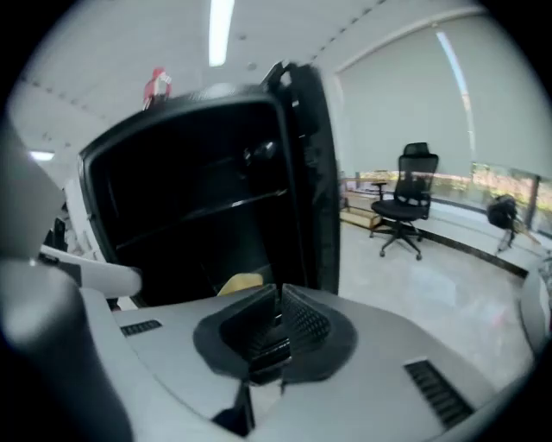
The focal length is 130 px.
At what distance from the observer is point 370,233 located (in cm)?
154.7

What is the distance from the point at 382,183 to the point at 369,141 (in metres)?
0.908

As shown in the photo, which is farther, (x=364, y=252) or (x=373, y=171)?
(x=373, y=171)

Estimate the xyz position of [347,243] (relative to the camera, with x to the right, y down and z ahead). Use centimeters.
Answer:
(86.4, 29.0, 151.3)

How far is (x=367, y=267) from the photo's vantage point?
107.1cm

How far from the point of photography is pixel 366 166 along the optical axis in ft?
5.974

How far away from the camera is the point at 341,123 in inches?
70.56

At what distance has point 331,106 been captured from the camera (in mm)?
1703

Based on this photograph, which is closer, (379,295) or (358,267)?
(379,295)

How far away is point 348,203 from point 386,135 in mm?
1271

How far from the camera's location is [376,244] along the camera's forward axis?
51.89 inches

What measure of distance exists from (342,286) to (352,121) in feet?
8.037

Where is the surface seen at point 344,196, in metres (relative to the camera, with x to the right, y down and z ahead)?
(1.131, -0.404, 2.070)

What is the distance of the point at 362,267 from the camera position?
109.0 cm

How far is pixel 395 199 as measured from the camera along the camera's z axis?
50.71 inches

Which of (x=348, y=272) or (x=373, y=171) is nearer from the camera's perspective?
(x=348, y=272)

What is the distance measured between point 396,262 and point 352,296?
2.078ft

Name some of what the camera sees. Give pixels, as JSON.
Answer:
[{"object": "fridge door", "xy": [315, 173]}, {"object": "office chair", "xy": [404, 202]}]
